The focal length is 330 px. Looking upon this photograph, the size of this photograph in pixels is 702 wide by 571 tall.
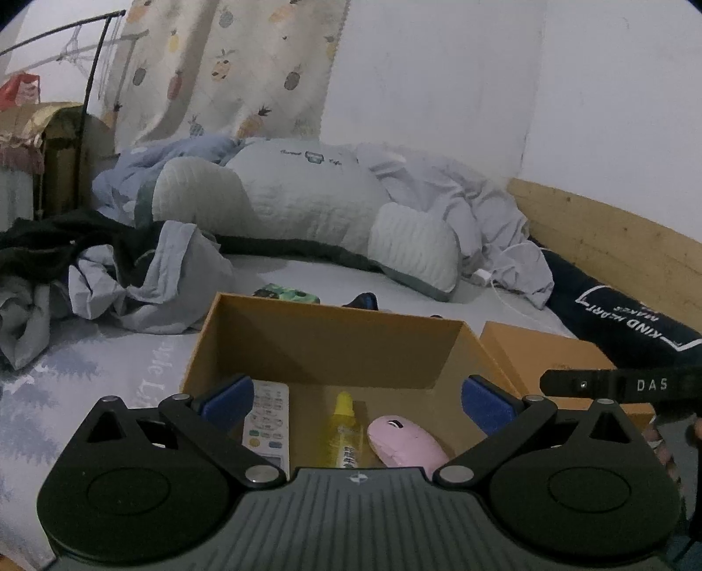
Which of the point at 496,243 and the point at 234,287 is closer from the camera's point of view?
the point at 234,287

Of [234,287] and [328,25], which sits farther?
[328,25]

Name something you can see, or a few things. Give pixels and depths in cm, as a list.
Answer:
- white remote [268, 424]: 29.1 cm
- yellow bottle [345, 433]: 29.1 cm
- pink mouse [406, 442]: 29.6 cm
- open orange box [334, 347]: 35.9 cm
- orange box lid [544, 360]: 46.6 cm

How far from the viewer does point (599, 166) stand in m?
0.974

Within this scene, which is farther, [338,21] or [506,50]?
[506,50]

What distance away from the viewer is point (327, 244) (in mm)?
749

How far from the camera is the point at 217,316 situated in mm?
301

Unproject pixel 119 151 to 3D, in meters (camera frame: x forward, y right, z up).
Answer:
(1.041, -1.074, 0.663)

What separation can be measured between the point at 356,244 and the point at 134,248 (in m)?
0.488

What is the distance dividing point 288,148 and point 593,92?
130.1 cm

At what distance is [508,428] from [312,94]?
1.448 m

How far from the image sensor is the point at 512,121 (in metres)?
1.360

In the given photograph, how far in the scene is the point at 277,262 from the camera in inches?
28.72

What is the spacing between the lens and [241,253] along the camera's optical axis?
720 mm

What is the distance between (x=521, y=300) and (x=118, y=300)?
3.158 ft

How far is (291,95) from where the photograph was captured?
1155 millimetres

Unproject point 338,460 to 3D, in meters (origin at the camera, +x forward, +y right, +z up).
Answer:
(0.262, -0.021, -0.139)

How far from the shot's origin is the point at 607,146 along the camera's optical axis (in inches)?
36.24
